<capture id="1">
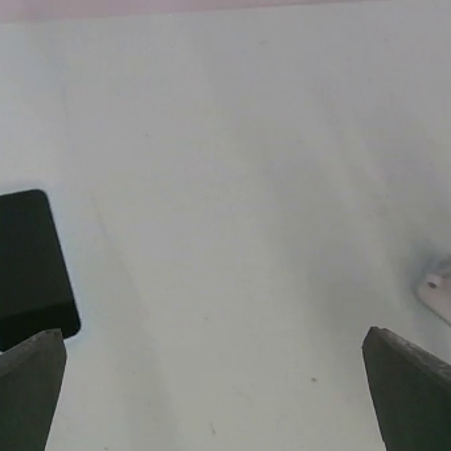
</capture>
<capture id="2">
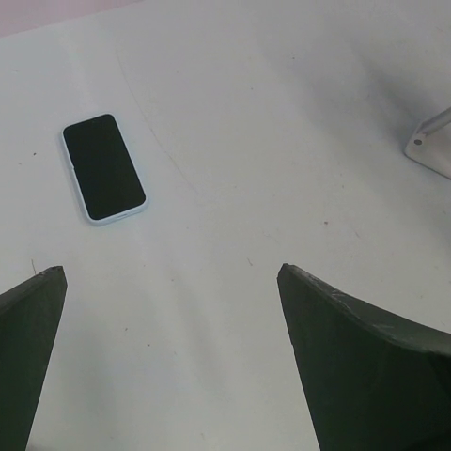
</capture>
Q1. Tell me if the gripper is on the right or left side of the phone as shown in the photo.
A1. right

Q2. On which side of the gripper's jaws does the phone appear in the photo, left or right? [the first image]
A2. left

